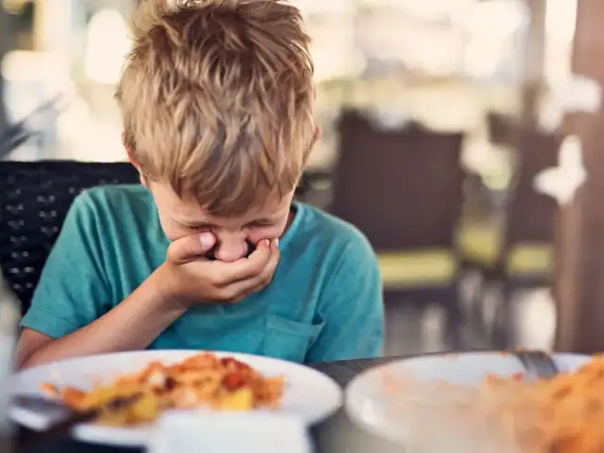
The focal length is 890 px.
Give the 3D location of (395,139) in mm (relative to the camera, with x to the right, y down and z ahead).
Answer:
(332, -309, 3154)

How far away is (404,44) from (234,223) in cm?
428

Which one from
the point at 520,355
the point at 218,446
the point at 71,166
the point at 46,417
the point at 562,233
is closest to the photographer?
the point at 218,446

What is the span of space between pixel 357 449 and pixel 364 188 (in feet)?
8.01

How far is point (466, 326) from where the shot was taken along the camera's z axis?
3.54m

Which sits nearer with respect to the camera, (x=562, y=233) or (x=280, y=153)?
(x=280, y=153)

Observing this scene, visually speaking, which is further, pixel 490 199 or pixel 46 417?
pixel 490 199

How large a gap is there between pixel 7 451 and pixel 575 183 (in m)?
2.24

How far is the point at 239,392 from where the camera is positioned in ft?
2.41

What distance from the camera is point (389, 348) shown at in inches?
134

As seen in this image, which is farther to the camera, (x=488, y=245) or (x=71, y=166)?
(x=488, y=245)

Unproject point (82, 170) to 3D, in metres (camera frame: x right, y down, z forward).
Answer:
(-0.33, -0.08, 1.36)

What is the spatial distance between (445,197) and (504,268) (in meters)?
0.37

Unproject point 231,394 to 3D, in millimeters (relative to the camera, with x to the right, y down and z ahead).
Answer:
(-58, 137, 730)

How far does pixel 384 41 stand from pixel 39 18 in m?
2.00

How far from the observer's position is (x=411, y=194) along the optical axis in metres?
3.06

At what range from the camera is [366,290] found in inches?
50.9

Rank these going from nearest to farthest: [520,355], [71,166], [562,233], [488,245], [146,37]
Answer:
[520,355]
[146,37]
[71,166]
[562,233]
[488,245]

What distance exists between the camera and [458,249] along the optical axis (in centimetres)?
325

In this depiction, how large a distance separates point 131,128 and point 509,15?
470cm

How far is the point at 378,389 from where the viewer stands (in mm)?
769

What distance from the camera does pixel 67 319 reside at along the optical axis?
115cm

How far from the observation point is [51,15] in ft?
12.9
